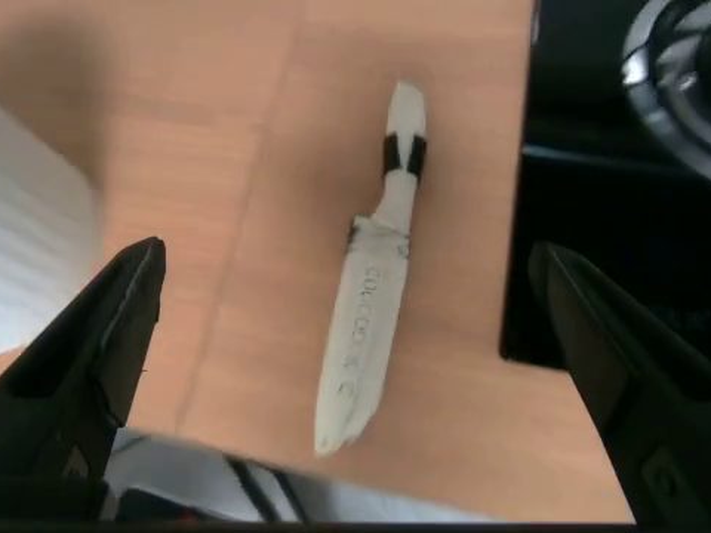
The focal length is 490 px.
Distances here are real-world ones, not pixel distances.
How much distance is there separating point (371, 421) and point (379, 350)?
0.05m

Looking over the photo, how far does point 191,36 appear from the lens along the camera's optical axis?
0.44 metres

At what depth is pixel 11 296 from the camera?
0.926ft

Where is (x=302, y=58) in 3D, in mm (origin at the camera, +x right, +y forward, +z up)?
(-47, 425, 184)

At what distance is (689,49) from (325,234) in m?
0.31

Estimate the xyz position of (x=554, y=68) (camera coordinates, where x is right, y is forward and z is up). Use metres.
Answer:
(0.161, 0.407, 0.161)

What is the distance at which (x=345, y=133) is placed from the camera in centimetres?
39.7

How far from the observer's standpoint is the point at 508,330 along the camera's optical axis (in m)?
0.34

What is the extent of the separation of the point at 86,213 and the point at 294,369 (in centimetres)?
20.1

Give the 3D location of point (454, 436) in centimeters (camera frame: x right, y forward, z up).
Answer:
(6.3, 31.9, -10.9)

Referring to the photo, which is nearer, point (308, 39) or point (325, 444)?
point (325, 444)

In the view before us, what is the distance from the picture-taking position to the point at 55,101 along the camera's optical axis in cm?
42.1

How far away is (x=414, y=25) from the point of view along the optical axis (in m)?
0.43

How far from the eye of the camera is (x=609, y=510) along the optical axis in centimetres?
30.6

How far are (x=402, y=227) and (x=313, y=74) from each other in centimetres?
17.0

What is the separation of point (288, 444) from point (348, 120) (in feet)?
0.84

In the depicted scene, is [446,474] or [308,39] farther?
[308,39]

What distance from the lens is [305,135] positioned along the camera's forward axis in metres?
0.40

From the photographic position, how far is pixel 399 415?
324 millimetres

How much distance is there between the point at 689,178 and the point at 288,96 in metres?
0.31
